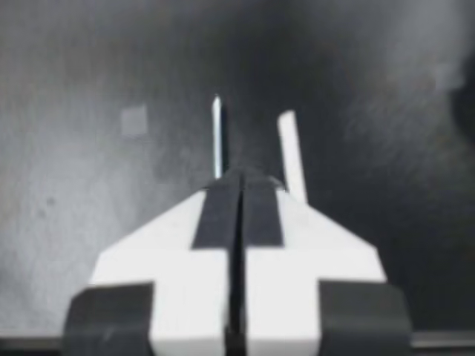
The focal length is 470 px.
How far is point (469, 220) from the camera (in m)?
0.291
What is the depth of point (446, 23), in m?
0.328
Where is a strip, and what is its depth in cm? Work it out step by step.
Pixel: (289, 152)
Endpoints: (282, 159), (301, 156)
Size in the image = √((301 - 282)² + (159 - 156)²) = 19 px
Physical size ≈ 1.3 cm
Depth = focal length × physical size / size in the image = 470 × 1.3 / 19 = 32.2 cm
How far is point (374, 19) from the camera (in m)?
0.335
